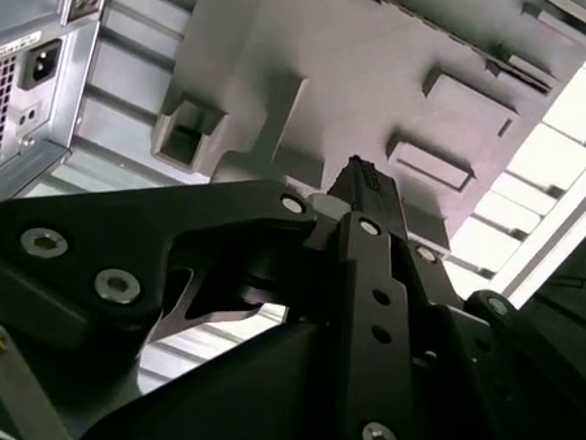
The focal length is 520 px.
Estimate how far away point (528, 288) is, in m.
0.398
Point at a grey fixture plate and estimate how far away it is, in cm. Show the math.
Pixel: (272, 20)
Opposite edges: (194, 10), (554, 100)
Size in pixels = sqrt((554 - 194)**2 + (100 - 10)**2) = 371 px
True size ~ 22.3 cm
Depth = focal length * true size / size in pixels = 520 * 22.3 / 371 = 31.3 cm
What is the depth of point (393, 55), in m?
0.305
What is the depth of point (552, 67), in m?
0.303
